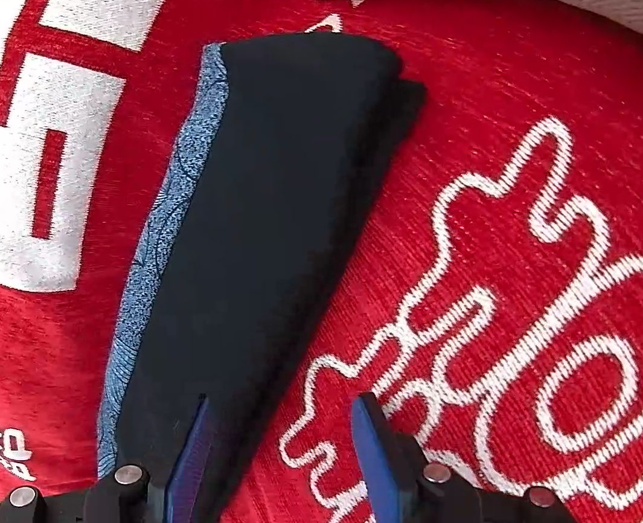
Q: Could you figure out which of pixel (500, 171) and pixel (300, 412) is farther away?
A: Probably pixel (300, 412).
Q: Pixel (184, 297) or pixel (505, 115): which one is farther away from the camera?
A: Pixel (184, 297) is more distant.
Q: Which has the larger distance to the camera, pixel (168, 128) or pixel (486, 465)?
A: Pixel (168, 128) lies farther out.
Q: From where this photo was taken, how far away is pixel (304, 360) in m?
A: Depth: 0.159m.
Q: Find the distance between pixel (304, 360) and pixel (168, 128). Measure in m.
A: Just about 0.171m.
Q: Taking depth into account, what's the distance between pixel (486, 465) and pixel (184, 297) in m?
A: My estimate is 0.162m.
